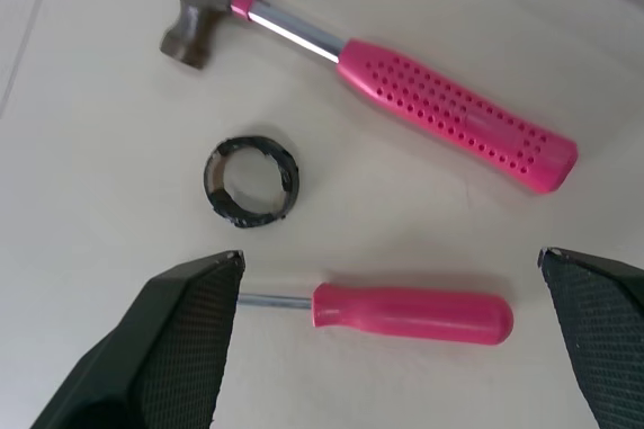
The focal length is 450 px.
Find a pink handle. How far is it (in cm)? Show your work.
Location: (534, 154)
Edges: (340, 57), (568, 173)
Apparent size = √((568 − 340)² + (173 − 57)²) = 256 px
True size ≈ 10.3 cm
Distance from the camera = focal length × true size / apparent size = 450 × 10.3 / 256 = 18.1 cm
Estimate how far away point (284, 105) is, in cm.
20.7
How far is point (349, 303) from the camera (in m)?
0.19
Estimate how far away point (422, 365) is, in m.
0.20
